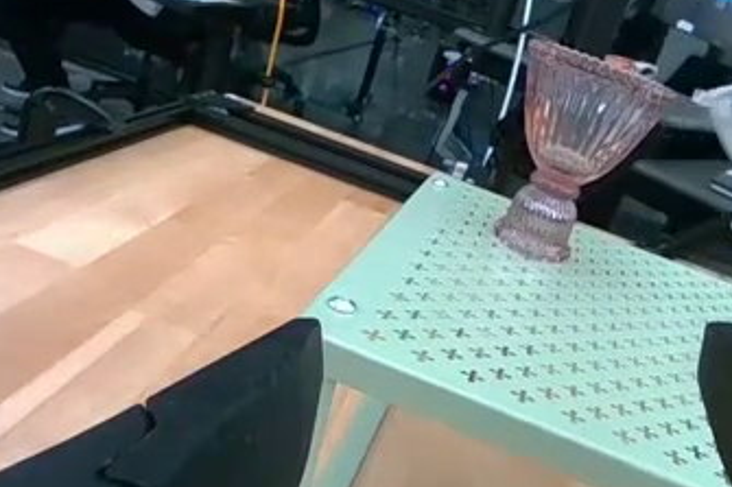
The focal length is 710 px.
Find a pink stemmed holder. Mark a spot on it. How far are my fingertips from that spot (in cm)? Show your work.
Where the fingertips would meet: at (508, 351), depth ~ 11.0 cm
Pink stemmed holder: at (595, 108), depth ~ 29.8 cm
Forward = object depth - fingertip depth = 29.8 - 11.0 = 18.8 cm
Right of the fingertips ~ 5.4 cm
Down from the fingertips ~ -7.0 cm
Total distance = sqrt(forward**2 + right**2 + down**2) = sqrt(18.8**2 + 5.4**2 + (-7.0)**2) = 20.8 cm
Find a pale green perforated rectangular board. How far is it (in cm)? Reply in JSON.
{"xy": [540, 352], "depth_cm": 24.0}
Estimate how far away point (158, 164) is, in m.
0.633
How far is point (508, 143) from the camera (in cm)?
74.2
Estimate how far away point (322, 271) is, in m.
0.552
